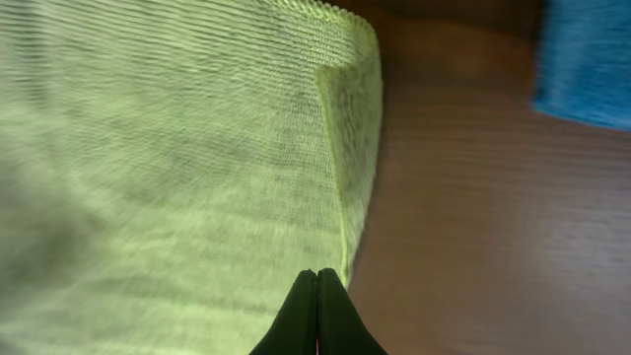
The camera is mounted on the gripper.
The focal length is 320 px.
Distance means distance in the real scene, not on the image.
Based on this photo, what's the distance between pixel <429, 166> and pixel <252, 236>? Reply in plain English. roughly 3.6 inches
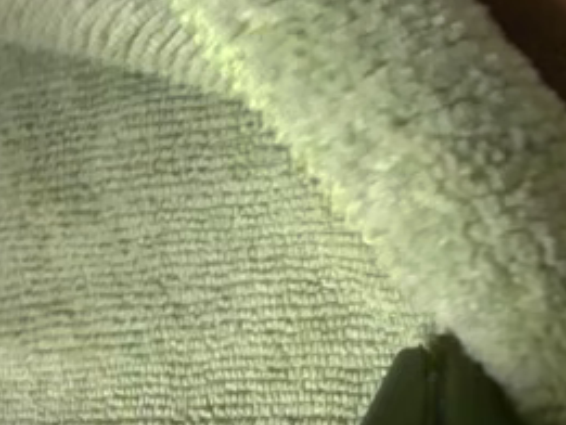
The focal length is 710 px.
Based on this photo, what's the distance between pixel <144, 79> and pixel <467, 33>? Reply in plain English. roughly 2.2 inches
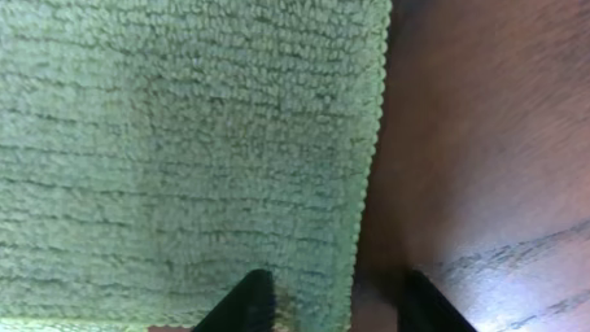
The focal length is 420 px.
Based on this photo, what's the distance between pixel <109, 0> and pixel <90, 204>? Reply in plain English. roughly 1.7 inches
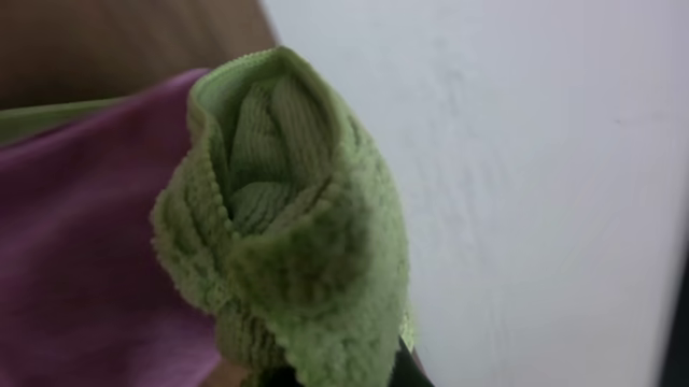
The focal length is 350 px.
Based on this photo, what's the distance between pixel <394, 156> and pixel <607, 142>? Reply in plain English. roughly 8.6 inches
